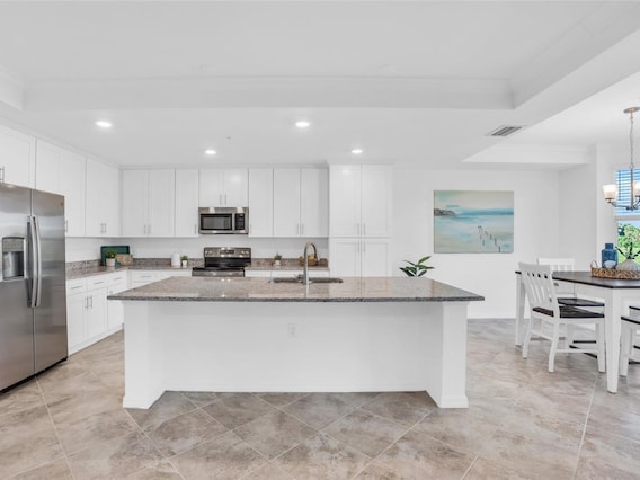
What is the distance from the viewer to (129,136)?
12.2 feet

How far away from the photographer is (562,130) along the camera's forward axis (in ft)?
14.5

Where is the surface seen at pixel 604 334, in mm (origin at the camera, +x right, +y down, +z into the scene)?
(2766, 917, 3600)

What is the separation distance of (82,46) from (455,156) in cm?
411

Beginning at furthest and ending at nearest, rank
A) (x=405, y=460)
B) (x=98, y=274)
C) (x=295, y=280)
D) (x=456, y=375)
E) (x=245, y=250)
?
(x=245, y=250) > (x=98, y=274) > (x=295, y=280) > (x=456, y=375) > (x=405, y=460)

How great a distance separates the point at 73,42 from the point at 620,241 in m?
6.44

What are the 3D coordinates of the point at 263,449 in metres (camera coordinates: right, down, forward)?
(-0.34, 1.25, 2.13)

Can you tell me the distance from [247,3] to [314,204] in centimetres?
340

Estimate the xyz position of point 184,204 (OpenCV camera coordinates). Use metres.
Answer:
(-2.04, -0.53, 5.29)

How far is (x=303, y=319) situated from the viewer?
2.88 metres

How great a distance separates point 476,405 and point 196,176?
178 inches

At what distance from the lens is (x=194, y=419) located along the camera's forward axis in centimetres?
245

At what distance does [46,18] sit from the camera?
2.05 metres

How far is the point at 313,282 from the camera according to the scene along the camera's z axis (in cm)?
327

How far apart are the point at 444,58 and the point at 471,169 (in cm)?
341

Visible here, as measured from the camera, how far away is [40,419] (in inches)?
96.2

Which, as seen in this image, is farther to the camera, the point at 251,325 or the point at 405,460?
the point at 251,325

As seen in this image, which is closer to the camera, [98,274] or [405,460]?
[405,460]

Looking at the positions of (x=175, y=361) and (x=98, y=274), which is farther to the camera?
(x=98, y=274)

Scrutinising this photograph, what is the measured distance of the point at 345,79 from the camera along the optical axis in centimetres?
289

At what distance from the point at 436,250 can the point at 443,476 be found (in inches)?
160

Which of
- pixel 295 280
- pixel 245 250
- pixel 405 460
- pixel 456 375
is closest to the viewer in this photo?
pixel 405 460

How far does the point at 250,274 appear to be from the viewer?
5.08 metres
